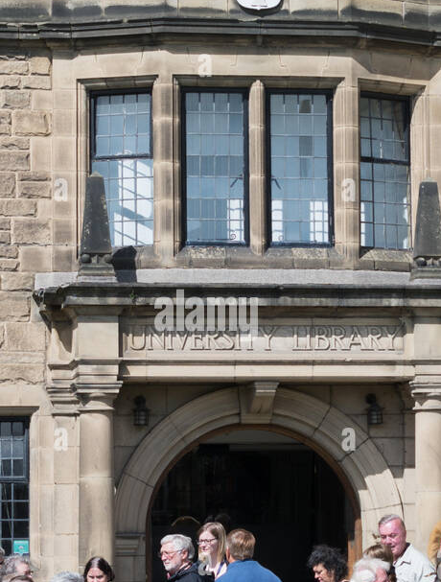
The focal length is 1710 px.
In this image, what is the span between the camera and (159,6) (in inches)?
594

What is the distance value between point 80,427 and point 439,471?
313cm

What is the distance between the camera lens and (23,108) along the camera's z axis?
1520 centimetres

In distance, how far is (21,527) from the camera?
14.9m

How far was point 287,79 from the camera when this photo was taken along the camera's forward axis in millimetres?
15267

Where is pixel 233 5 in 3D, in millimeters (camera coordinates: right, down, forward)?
(114, -2527, 15219)

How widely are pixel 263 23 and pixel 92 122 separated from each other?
175 cm

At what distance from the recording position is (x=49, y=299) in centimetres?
1468

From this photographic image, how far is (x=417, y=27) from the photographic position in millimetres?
15563

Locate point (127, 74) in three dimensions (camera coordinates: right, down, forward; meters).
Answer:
(-0.82, -1.91, 15.13)

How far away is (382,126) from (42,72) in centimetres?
313

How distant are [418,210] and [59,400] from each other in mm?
3548

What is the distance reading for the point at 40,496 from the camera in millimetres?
14864

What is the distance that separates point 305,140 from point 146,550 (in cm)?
395

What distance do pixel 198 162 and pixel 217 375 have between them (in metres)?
2.00

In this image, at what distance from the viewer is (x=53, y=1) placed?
1522 centimetres

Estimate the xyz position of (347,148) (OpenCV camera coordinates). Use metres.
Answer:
(1.13, -1.27, 15.22)

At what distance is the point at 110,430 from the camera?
14511mm
